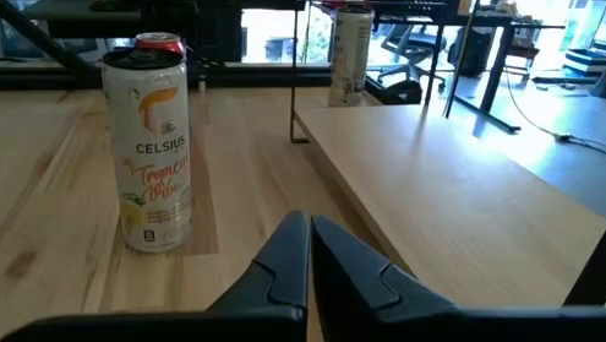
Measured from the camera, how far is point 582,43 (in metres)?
4.50

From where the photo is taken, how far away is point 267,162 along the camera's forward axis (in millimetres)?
485

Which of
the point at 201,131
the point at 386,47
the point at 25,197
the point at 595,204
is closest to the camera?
the point at 25,197

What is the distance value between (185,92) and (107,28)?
0.91 meters

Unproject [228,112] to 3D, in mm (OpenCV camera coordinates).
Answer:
(-119, -93, 622)

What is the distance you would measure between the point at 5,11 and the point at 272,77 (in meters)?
0.44

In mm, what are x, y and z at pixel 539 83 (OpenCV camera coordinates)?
(2464, -912, 4249)

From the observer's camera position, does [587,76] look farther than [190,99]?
Yes

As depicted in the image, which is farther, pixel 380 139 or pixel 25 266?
pixel 380 139

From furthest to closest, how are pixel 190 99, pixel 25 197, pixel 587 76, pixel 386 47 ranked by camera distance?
pixel 587 76
pixel 386 47
pixel 190 99
pixel 25 197

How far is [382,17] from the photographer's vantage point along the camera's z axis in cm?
241.0

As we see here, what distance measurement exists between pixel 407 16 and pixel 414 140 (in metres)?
2.24

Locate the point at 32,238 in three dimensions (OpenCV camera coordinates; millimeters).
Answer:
(-232, 58, 325)

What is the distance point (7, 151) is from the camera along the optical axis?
44.9cm

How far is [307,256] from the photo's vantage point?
0.08 meters

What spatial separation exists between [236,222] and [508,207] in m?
0.24

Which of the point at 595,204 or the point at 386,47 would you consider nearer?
the point at 595,204

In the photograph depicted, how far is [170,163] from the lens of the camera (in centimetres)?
28.3

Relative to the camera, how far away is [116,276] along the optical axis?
29.9cm

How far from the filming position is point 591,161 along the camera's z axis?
271.5cm

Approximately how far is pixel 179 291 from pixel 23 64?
2.169 feet

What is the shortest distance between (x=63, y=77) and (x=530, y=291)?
71.8cm

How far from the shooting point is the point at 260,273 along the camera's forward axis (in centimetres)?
6.9
